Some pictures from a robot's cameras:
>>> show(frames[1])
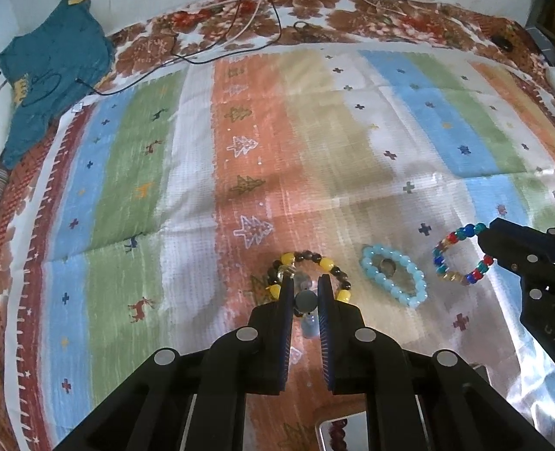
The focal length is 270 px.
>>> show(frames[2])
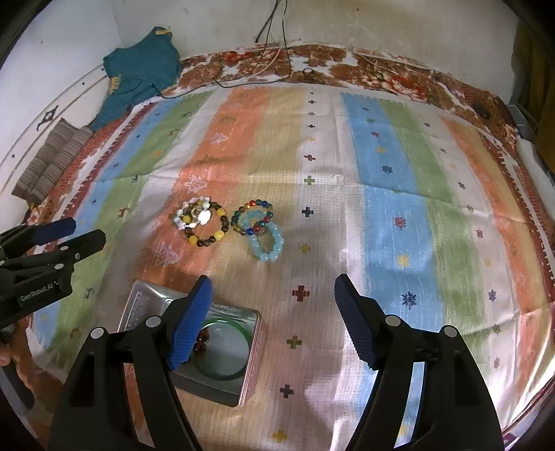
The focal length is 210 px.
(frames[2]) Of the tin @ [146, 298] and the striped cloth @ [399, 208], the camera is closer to the tin.
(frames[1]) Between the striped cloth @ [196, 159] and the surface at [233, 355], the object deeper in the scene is the striped cloth @ [196, 159].
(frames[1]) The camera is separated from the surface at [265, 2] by 0.58 m.
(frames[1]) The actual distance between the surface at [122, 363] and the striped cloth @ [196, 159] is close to 0.27 m.
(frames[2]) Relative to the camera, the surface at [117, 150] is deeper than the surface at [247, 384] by 0.31 m.
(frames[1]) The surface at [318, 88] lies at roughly 0.40 m from the camera.
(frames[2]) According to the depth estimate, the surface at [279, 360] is 0.19 m from the camera.
